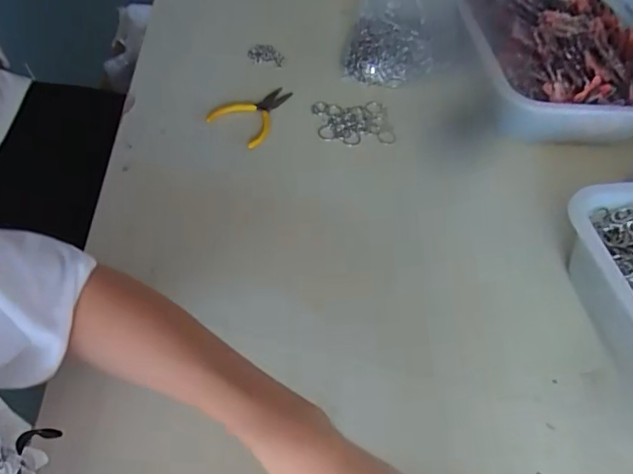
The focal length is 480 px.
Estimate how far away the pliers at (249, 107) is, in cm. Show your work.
Opposite edges: (287, 92), (249, 149)
Physical size parallel to the image plane: about 8.7 cm
Size in pixels = sqrt((287 - 249)^2 + (149 - 92)^2) = 69 px
Distance = focal length * physical size / size in pixels = 480 * 8.7 / 69 = 60.5 cm
